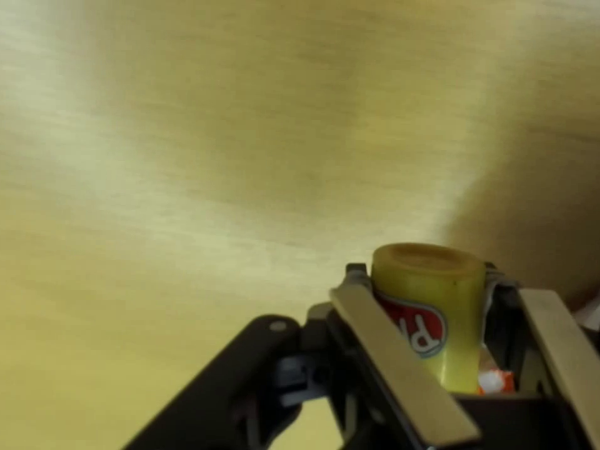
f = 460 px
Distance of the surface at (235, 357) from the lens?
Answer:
0.102 m.
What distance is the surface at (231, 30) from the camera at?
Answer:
0.210 m.
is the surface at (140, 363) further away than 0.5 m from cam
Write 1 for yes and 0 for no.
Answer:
0
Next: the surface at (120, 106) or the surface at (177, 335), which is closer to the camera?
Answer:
The surface at (120, 106).
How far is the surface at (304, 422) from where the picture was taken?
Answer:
0.377 m.
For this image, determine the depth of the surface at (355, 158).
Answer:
0.239 m.
